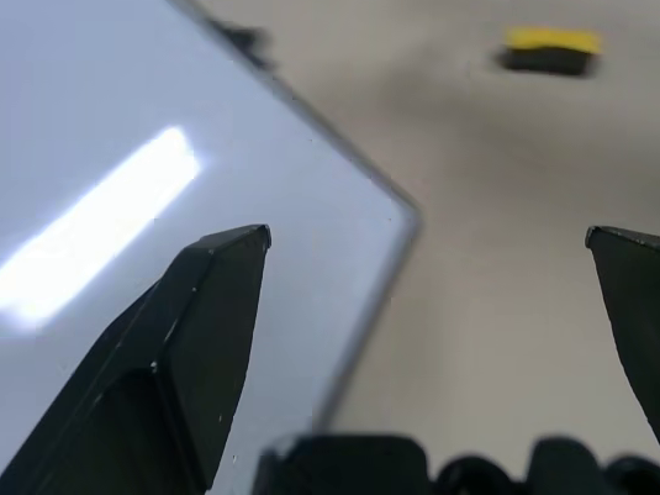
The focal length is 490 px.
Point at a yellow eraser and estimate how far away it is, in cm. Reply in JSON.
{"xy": [521, 38], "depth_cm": 36.9}
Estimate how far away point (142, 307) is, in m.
0.066
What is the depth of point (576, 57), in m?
0.356
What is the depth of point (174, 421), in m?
0.063
